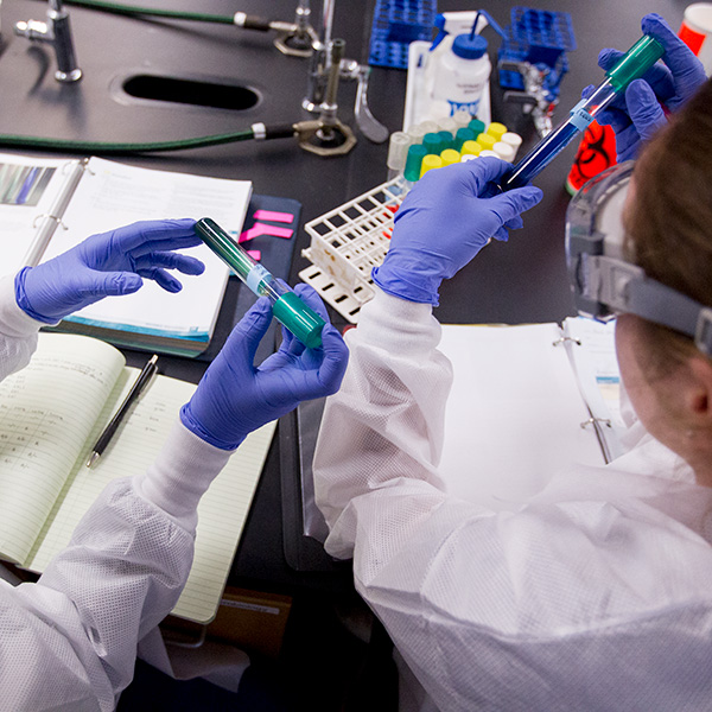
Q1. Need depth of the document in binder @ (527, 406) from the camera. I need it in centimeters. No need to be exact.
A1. 95 centimeters

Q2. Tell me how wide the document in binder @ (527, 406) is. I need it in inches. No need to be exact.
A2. 9 inches

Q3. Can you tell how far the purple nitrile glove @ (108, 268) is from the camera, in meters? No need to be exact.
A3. 0.92 meters

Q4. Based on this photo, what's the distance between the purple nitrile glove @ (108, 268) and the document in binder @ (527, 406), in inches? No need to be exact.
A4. 16 inches

